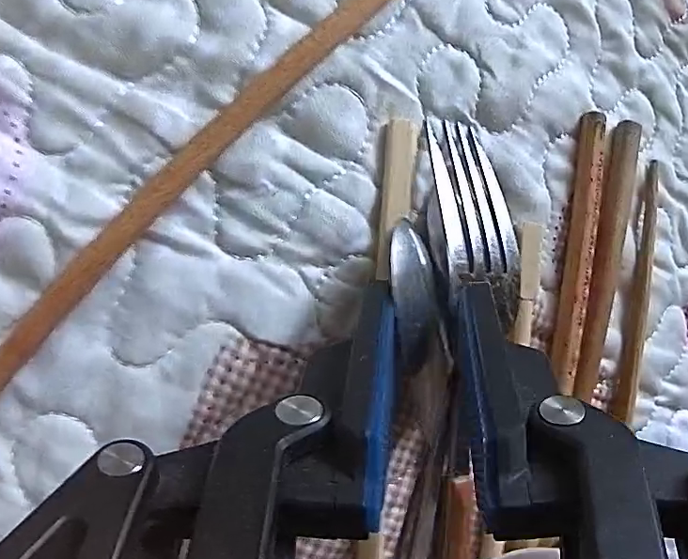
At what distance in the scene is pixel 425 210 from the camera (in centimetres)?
14.2

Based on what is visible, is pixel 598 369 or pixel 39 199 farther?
pixel 598 369

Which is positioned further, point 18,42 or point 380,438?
point 18,42

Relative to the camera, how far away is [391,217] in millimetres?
139

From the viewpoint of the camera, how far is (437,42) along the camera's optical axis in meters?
0.145

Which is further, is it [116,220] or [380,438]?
[116,220]

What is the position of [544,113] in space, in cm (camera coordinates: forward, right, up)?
(16.0, 6.0, 4.9)

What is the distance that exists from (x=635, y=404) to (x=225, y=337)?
0.140m

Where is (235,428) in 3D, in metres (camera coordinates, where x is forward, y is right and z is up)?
(0.083, -0.016, -0.022)

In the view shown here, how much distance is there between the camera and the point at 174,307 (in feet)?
0.401

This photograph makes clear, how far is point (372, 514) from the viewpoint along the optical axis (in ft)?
0.248

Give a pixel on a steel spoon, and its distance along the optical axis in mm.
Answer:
[411, 294], 133 mm

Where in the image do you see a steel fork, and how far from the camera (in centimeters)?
(467, 197), 14.3 centimeters

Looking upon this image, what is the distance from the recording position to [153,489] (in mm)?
75

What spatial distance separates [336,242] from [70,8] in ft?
0.272

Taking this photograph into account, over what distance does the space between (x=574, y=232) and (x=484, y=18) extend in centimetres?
6.9

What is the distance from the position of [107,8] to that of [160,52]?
0.017 meters

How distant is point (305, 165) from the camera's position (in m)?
0.133

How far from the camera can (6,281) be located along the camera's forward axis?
10.9 cm
